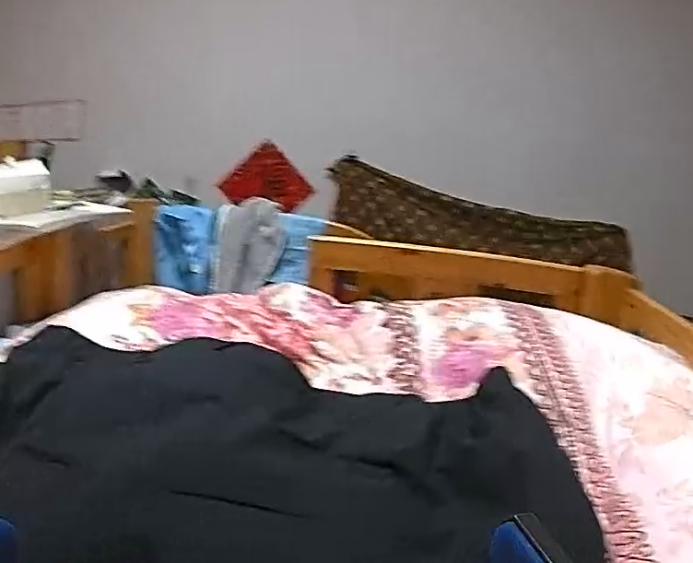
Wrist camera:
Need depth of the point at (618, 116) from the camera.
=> 2.42 m
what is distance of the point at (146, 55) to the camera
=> 2.51 m
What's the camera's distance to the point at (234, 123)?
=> 2.54 m
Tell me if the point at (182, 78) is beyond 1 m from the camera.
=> yes
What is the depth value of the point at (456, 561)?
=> 0.26 m
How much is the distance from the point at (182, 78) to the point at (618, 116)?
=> 2.08 m
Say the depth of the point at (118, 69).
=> 2.53 m
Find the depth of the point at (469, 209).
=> 2.51 m
